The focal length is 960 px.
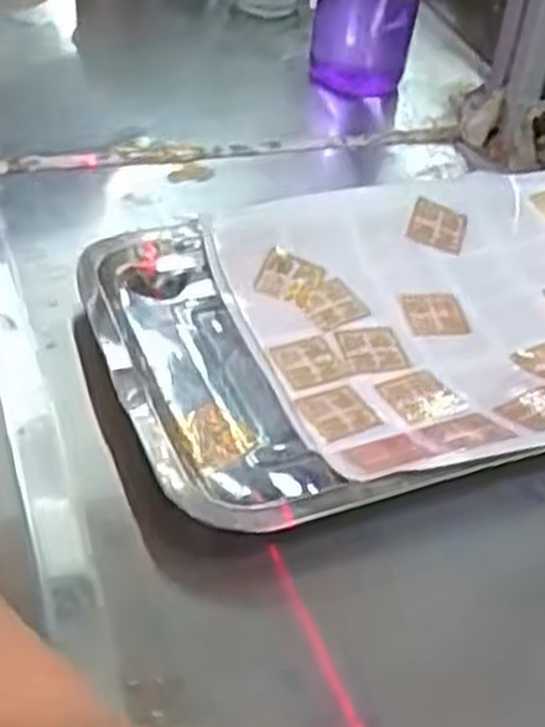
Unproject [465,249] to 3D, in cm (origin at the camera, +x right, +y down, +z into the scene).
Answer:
(11.3, -6.6, 55.9)

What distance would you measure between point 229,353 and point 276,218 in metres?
0.10

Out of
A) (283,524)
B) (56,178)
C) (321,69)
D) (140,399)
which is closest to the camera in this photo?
(283,524)

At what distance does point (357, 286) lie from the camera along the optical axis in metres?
0.53

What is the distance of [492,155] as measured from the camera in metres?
0.67

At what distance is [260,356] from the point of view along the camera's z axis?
1.554 ft

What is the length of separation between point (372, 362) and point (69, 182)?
8.95 inches

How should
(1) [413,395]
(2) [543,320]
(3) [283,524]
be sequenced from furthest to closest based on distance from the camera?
(2) [543,320] > (1) [413,395] > (3) [283,524]

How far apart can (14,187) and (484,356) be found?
289 mm

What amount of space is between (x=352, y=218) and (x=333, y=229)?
0.049 ft

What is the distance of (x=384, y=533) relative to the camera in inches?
16.06

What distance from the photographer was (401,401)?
1.512ft

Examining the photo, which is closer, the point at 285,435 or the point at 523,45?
the point at 285,435

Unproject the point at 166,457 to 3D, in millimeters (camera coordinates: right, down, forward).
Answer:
(-44, 40, 403)

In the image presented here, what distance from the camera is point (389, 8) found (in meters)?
0.69

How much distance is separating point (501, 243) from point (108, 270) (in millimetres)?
229

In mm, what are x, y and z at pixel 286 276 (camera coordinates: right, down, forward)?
(8, -46, 519)

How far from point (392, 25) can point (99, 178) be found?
0.834ft

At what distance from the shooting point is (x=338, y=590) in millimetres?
394

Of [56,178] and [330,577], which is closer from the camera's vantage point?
[330,577]

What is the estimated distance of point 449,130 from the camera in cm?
68.4

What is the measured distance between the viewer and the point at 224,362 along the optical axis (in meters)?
0.47

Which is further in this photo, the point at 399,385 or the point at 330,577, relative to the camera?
the point at 399,385
